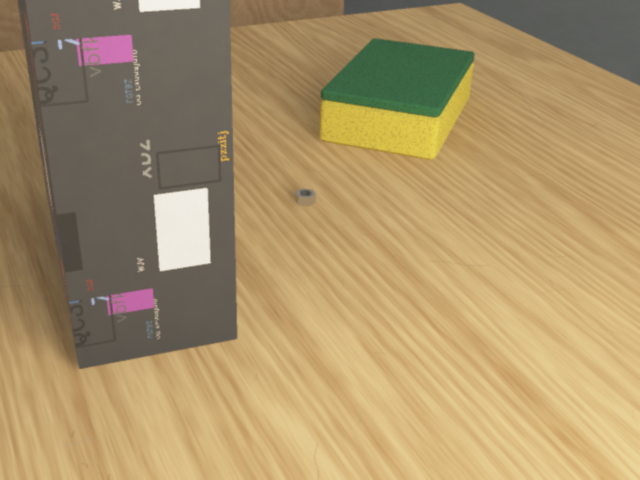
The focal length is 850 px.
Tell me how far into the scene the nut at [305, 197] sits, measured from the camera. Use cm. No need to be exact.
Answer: 43 cm
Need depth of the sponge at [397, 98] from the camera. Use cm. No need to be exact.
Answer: 48 cm
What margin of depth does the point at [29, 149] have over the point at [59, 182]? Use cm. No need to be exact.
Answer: 20 cm
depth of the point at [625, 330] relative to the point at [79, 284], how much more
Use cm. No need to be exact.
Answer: 5 cm
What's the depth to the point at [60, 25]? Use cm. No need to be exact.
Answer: 25 cm
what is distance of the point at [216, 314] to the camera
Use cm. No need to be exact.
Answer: 33 cm
